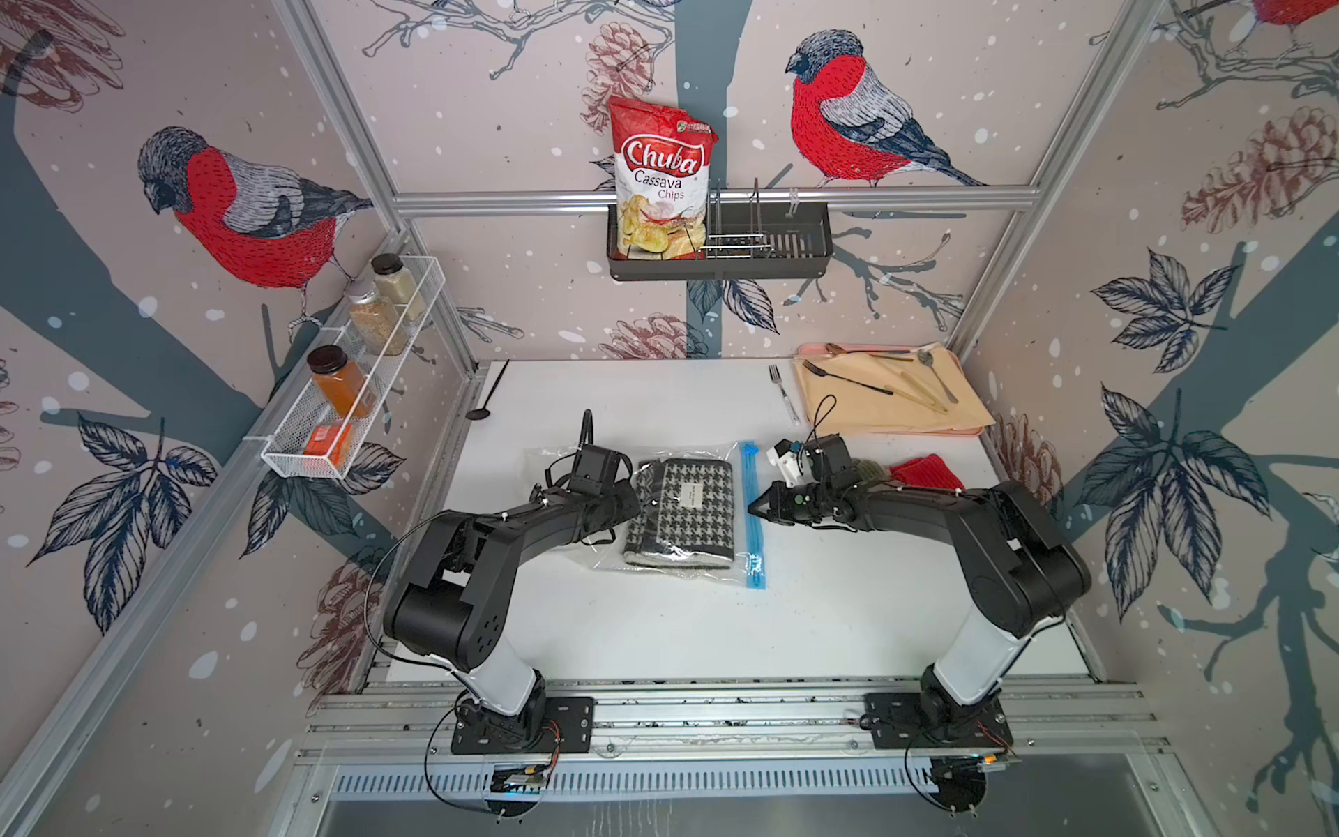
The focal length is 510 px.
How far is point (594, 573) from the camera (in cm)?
88.2
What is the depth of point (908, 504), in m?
0.61
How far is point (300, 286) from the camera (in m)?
0.77
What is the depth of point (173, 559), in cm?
53.7
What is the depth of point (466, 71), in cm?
81.1
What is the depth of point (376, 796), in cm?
70.5
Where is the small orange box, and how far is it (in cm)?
(327, 440), 68.4 cm
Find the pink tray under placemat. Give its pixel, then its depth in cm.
(803, 353), 125.4 cm
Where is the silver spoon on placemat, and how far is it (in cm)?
(925, 356), 122.9 cm
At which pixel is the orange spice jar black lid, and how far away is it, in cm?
(342, 386), 68.0 cm
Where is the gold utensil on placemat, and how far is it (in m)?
(929, 400), 1.152 m
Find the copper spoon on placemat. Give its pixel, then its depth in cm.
(833, 349), 124.1 cm
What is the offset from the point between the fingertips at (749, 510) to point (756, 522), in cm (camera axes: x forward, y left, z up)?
-1.3, -1.1, -1.9
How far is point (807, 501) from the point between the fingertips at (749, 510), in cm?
14.3
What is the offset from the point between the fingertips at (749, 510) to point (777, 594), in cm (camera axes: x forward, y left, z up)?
-6.6, -4.1, -13.1
